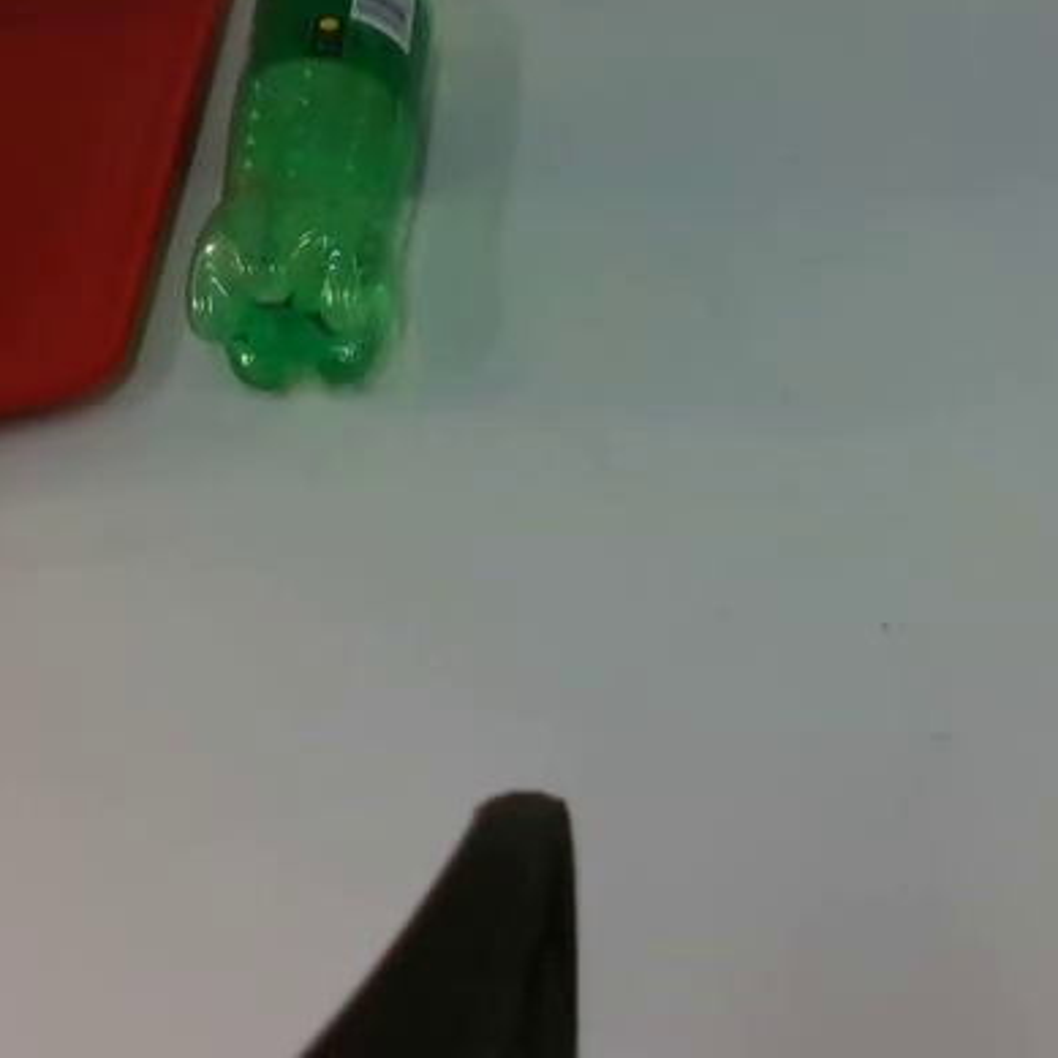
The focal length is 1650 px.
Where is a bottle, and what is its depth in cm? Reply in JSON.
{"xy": [295, 281], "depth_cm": 48.7}
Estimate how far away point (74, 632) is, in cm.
46.0
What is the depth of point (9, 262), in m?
0.553
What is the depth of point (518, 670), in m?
0.446
